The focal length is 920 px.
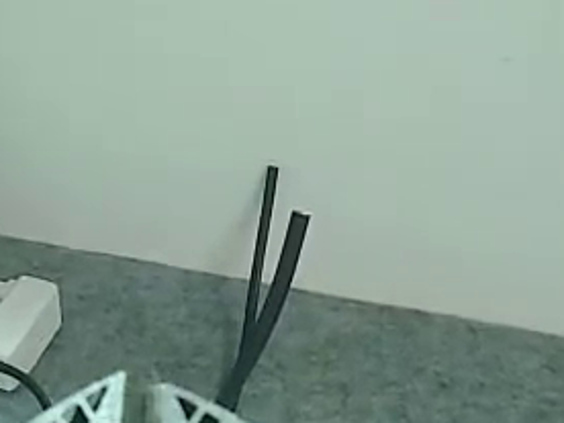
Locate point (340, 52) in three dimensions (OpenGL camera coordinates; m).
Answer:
(0.025, 0.069, -0.401)

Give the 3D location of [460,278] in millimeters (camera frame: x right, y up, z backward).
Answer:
(92, -35, -483)

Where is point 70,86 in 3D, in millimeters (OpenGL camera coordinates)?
(-98, 58, -424)

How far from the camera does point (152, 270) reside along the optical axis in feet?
1.604

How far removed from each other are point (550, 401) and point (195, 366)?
178 mm

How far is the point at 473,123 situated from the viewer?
420 mm

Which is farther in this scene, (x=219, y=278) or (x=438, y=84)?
(x=219, y=278)

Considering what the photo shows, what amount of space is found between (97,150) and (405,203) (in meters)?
0.153

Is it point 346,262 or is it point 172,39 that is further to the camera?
point 346,262

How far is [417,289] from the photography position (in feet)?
1.608

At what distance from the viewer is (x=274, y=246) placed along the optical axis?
1.572 ft

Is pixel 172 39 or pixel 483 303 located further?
pixel 483 303

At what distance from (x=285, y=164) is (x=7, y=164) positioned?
0.141m

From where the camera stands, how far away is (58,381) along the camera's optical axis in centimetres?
42.4

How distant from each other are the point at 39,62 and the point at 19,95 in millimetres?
22

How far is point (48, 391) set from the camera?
41.9 cm

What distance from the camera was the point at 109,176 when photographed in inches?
18.01

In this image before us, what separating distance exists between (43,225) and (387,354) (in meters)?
0.192

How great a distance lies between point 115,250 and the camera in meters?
0.491

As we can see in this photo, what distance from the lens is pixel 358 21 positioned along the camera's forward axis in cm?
39.1

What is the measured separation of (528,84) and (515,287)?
123 mm
